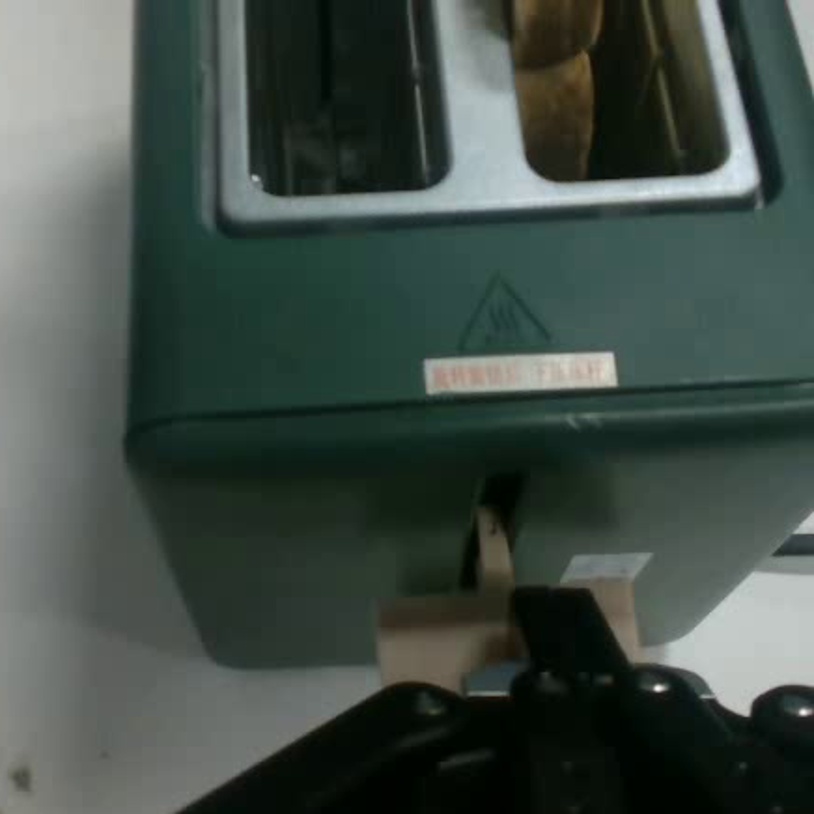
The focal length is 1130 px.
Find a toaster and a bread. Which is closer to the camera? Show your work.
Toaster: pixel (518, 469), depth ≈ 18.7 cm
Bread: pixel (562, 94), depth ≈ 22.2 cm
Compare the depths: 18.7 < 22.2
Closer to the camera: toaster
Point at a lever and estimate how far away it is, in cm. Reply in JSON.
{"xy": [432, 645], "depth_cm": 18.9}
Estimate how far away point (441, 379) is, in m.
0.184
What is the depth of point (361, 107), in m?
0.308
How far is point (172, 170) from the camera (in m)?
0.200
